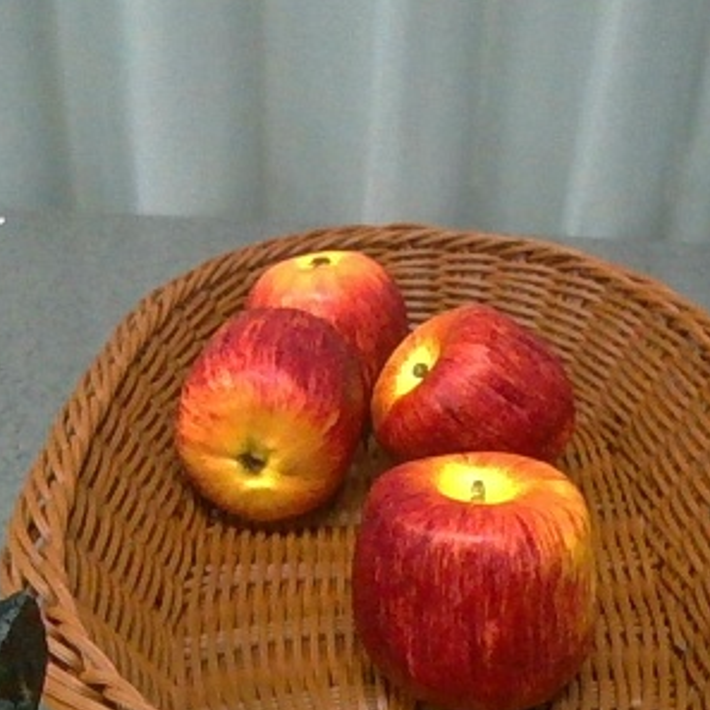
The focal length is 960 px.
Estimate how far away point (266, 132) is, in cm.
67.9
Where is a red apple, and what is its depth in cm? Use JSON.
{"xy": [273, 400], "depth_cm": 30.9}
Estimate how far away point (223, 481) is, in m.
0.32
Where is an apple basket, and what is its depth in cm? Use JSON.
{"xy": [209, 670], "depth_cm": 27.6}
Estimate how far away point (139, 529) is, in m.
0.30
